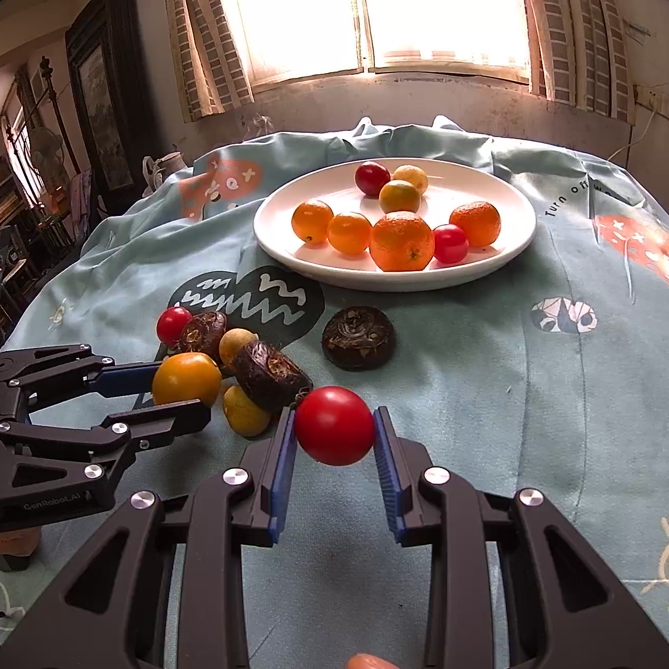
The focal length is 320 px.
The red cherry tomato @ 334,422 has a width of 3.0 cm.
The dark fruit @ 360,336 has a width of 4.2 cm.
Given the red cherry tomato @ 334,422 and the round white plate @ 454,184, the farther one from the lens is the round white plate.
